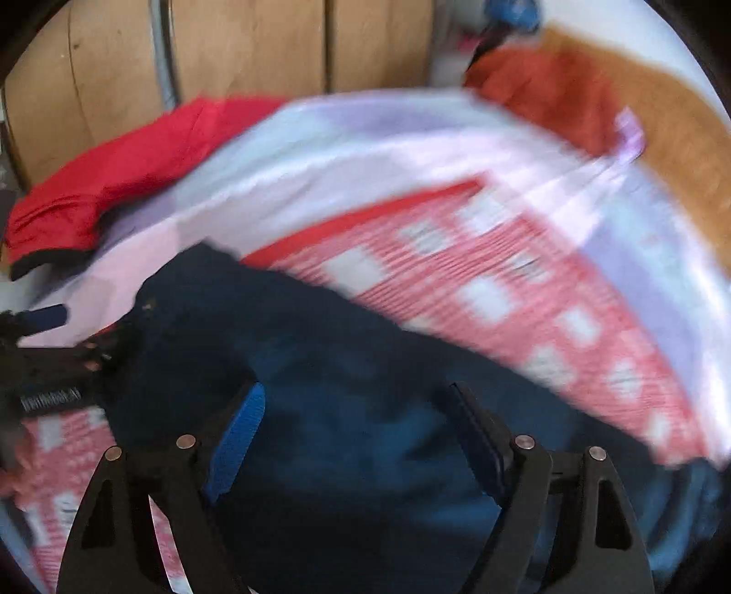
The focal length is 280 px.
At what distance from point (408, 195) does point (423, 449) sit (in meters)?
0.260

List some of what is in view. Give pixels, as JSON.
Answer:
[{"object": "navy jacket", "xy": [346, 411]}]

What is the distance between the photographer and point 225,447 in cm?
7.0

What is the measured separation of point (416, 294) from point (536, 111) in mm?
891

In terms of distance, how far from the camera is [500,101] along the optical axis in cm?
67.5

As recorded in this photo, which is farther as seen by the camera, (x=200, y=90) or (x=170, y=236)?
(x=200, y=90)

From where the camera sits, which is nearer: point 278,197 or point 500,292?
point 500,292

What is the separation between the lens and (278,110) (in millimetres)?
485

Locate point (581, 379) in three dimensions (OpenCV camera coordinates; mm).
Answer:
(185, 59, 174)

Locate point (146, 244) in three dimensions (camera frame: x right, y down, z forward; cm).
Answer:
(-23.2, -6.9, 24.0)

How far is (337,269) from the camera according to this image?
22.1 centimetres

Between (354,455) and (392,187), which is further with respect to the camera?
(392,187)

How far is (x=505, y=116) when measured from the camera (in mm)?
622

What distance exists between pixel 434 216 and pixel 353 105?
1.448 feet

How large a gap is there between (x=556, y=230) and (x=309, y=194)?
0.308 metres

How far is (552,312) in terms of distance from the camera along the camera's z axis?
0.693 feet

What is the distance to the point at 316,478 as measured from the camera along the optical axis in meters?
0.099

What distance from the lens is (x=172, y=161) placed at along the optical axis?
297 mm
